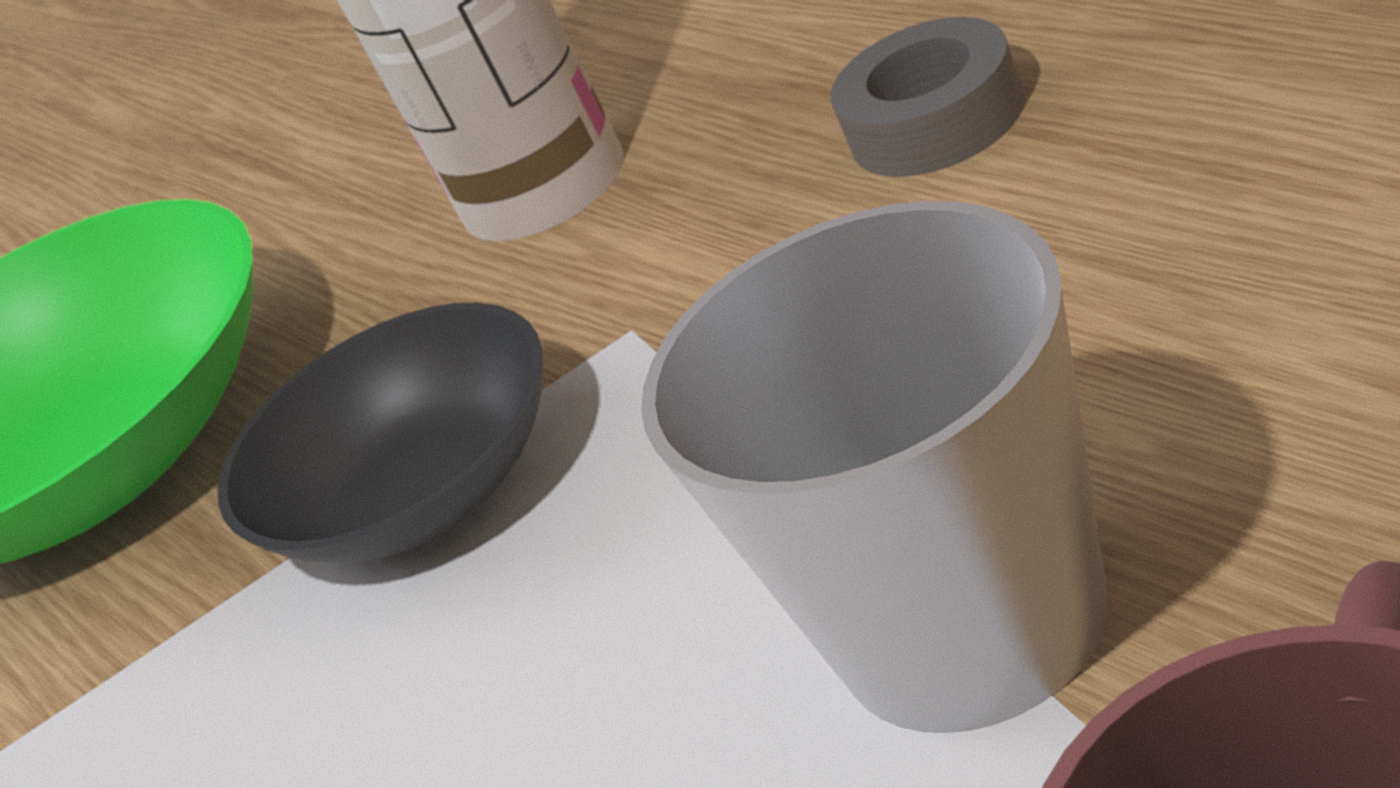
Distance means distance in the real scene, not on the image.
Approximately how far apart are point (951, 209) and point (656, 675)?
0.429 ft

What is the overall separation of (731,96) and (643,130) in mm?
32

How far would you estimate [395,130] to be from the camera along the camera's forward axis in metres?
0.742

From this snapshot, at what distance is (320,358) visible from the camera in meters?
0.576

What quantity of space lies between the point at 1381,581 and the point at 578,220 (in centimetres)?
37.4

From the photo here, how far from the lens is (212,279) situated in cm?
65.3

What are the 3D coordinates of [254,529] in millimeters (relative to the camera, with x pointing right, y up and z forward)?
(-118, -36, 529)

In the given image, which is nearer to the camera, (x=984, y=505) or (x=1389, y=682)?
(x=1389, y=682)

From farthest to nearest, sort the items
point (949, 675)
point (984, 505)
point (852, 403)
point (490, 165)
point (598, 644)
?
point (490, 165) → point (598, 644) → point (852, 403) → point (949, 675) → point (984, 505)

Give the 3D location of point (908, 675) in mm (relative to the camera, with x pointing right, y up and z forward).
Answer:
(42, -56, 396)

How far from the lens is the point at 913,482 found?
1.160 feet

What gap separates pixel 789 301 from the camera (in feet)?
1.386

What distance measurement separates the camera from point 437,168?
638 millimetres

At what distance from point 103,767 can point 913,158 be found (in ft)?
0.912

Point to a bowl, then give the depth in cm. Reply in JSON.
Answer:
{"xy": [386, 436], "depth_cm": 57.2}

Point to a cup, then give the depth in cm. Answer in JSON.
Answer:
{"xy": [932, 530], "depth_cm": 36.3}

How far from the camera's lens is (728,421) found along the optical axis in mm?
417

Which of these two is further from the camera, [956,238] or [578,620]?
[578,620]

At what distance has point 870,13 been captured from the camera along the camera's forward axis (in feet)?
2.186
